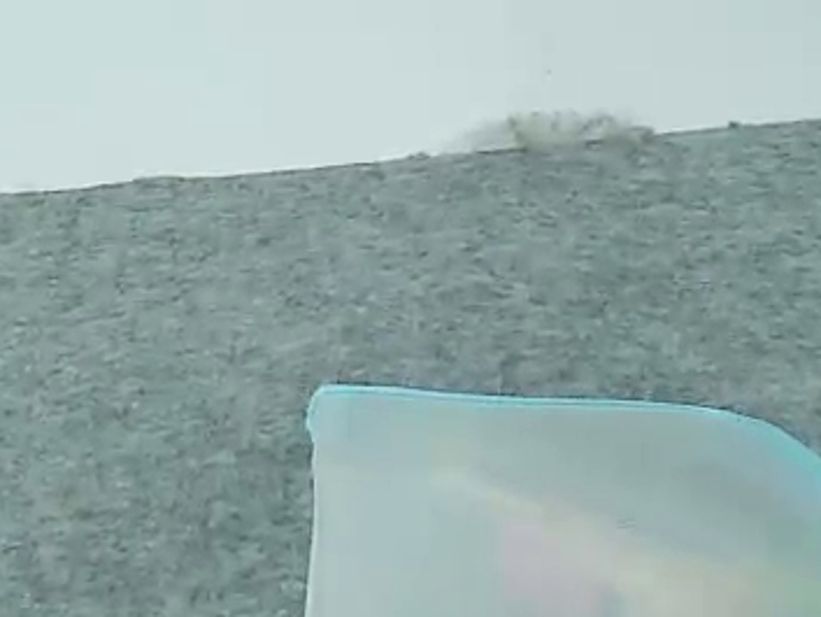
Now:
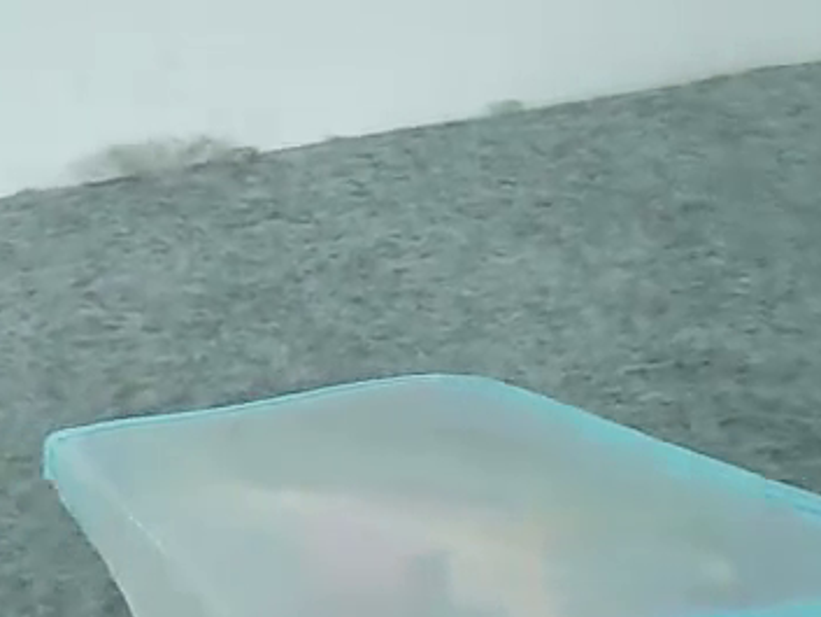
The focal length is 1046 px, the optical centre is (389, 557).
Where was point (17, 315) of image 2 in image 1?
[407, 274]
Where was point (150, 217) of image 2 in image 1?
[539, 190]
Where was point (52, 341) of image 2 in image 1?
[441, 303]
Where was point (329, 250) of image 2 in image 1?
[725, 240]
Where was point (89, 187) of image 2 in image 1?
[481, 155]
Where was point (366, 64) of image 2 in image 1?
[783, 48]
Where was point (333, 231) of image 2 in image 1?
[730, 220]
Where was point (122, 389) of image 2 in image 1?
[507, 358]
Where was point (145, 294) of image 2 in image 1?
[532, 266]
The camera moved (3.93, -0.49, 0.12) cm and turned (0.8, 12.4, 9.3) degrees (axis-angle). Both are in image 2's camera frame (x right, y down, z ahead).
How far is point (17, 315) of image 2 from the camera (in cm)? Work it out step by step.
Match in image 1: (407, 274)
Lens distortion: small
Without the rotation = (407, 274) rotated by (-0.8, -12.4, -9.3) degrees = (133, 302)
Parallax in x = 133 − 17 = 116 px
Pixels from centre = 133 − 389 = -256 px
Depth = (focal length × move right − pixels from centre × move ahead) / parallax = (1046 × 3.93 − (-256) × 0.12) / 116 = (4110.78 − (-30.72)) / 116 = 4141.5 / 116 = 35.7 cm
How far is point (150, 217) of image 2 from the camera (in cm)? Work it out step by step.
Match in image 1: (539, 190)
Lens distortion: small
Without the rotation = (539, 190) rotated by (-0.8, -12.4, -9.3) degrees = (253, 206)
Parallax in x = 253 − 150 = 103 px
Pixels from centre = 253 − 389 = -136 px
Depth = (focal length × move right − pixels from centre × move ahead) / parallax = (1046 × 3.93 − (-136) × 0.12) / 103 = (4110.78 − (-16.32)) / 103 = 4127.1 / 103 = 40.1 cm
